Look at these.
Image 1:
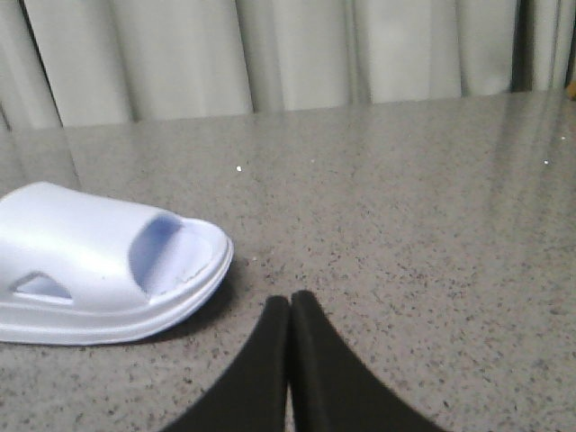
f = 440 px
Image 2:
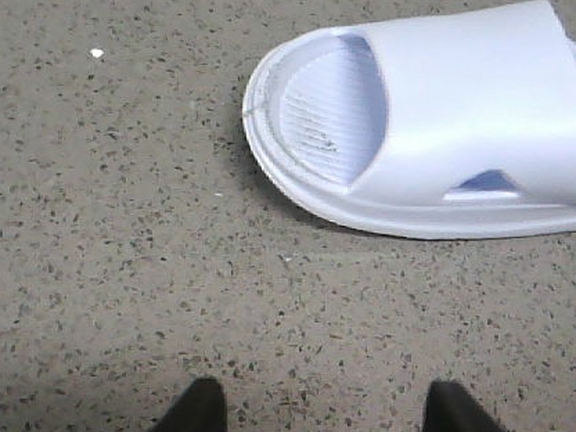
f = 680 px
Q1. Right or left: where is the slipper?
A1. Right

